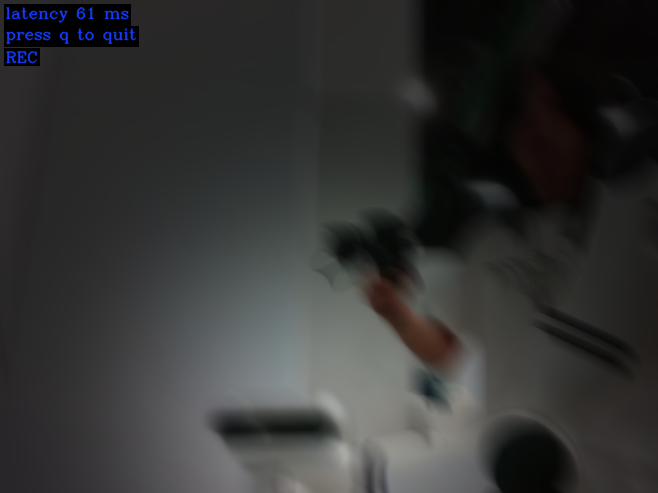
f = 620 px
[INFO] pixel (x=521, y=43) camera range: 417.9 cm.
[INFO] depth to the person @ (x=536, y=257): 115.2 cm.
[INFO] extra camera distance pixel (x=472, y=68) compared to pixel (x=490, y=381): 443.7 cm.
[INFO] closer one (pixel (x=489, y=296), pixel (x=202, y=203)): Pixel (x=202, y=203).
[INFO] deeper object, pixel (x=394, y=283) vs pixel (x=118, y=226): Pixel (x=394, y=283).
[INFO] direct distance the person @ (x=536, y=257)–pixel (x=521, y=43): 345.2 cm.
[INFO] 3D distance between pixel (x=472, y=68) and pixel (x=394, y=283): 497.5 cm.
